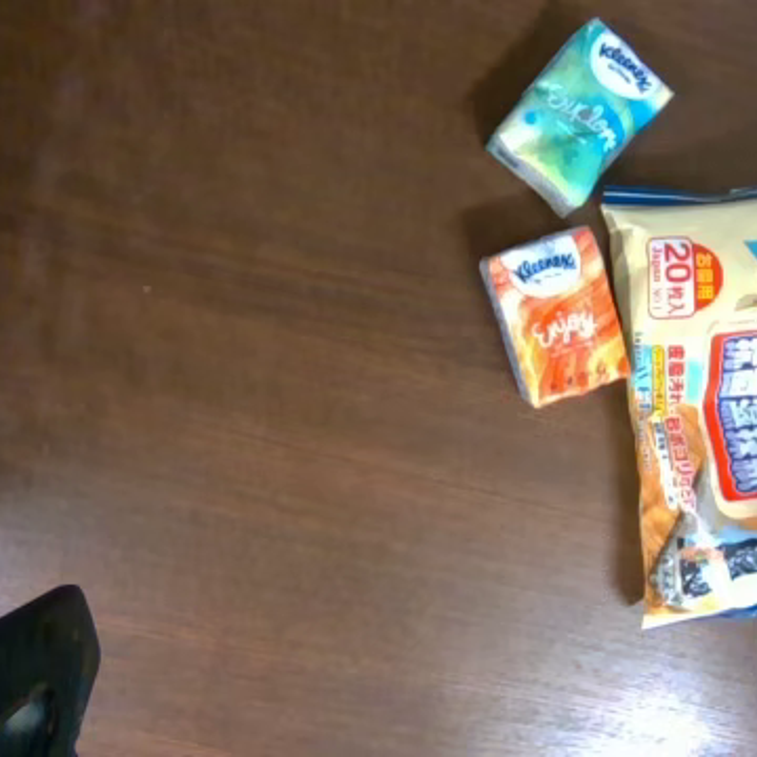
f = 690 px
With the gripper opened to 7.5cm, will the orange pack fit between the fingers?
yes
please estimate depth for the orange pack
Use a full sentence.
The estimated depth of the orange pack from the camera is 31.1cm.
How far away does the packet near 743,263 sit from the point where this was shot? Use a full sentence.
The z-distance from the camera to the packet near 743,263 is 31.9cm.
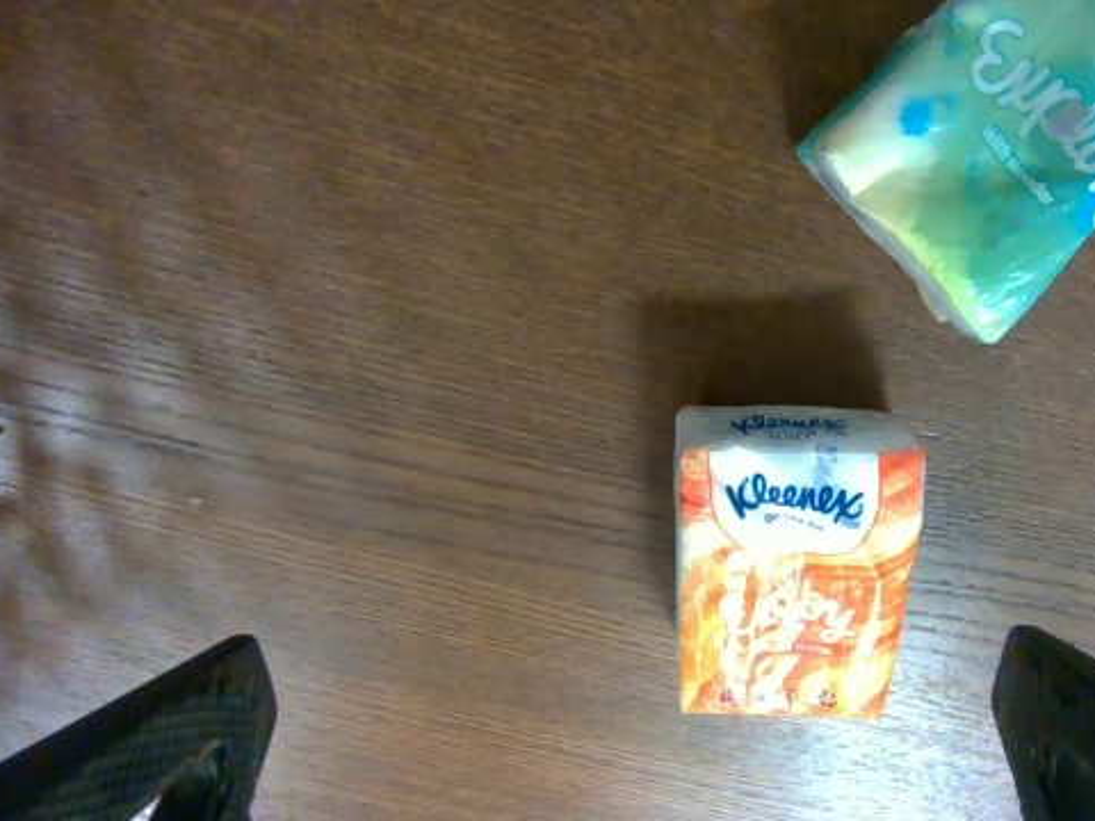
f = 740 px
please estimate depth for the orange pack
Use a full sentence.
The estimated depth of the orange pack from the camera is 15.4cm.
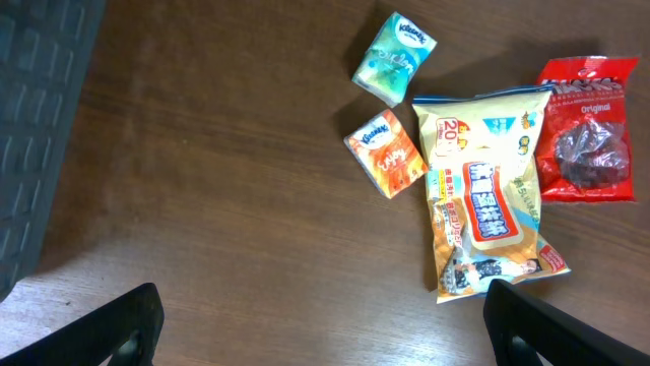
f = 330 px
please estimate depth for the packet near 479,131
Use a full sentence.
The estimated depth of the packet near 479,131 from the camera is 32.7cm.
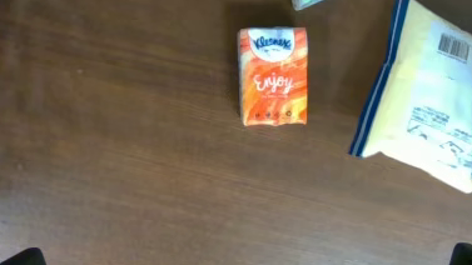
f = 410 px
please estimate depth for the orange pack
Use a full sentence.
The estimated depth of the orange pack from the camera is 30.8cm.
